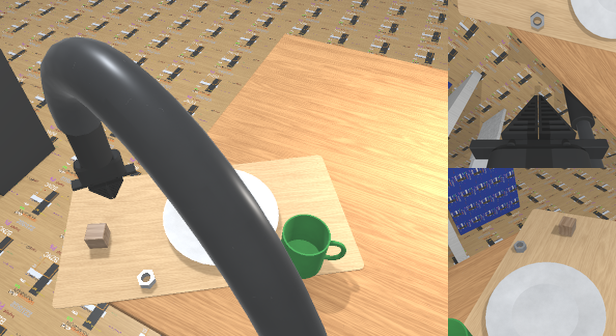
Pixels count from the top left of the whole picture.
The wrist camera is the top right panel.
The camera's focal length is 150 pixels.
[request] Which one is less deep in the scene, the surface at (461, 55) or the nut at pixel (537, 25)?
[reply] the nut at pixel (537, 25)
[request] Which is closer to where the photo was taken from, the surface at (464, 62) or the surface at (500, 4)?
[reply] the surface at (500, 4)
[request] Looking at this photo, is the surface at (481, 28) or the surface at (572, 14) farther from where the picture was taken?
[reply] the surface at (481, 28)
[request] How far is the nut at pixel (537, 25) to the surface at (611, 24)?
[reply] 17.7cm
[request] At what distance from the camera does the surface at (611, 24) appear?
[reply] 35.9cm
[request] Report the depth value at the surface at (539, 19).
[reply] 37.1cm
